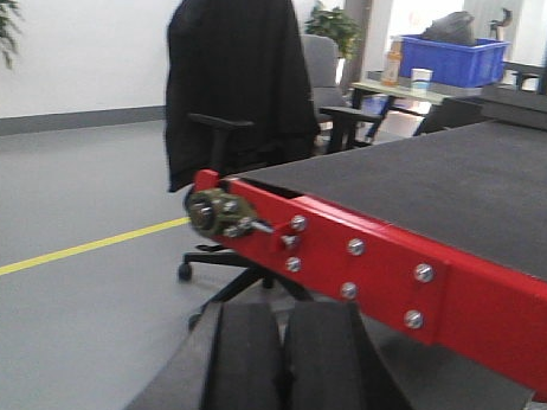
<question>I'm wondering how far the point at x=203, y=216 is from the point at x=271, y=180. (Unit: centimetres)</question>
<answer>~10.9 centimetres</answer>
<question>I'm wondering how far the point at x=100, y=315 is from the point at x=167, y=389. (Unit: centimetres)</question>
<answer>~186.6 centimetres</answer>
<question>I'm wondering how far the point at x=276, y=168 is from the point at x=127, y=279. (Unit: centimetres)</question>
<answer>~139.8 centimetres</answer>
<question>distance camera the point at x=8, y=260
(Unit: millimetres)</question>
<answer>~2139 millimetres</answer>
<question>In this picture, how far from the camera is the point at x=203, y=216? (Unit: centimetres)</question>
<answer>~72.5 centimetres</answer>
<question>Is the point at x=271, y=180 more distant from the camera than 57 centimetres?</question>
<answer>yes</answer>
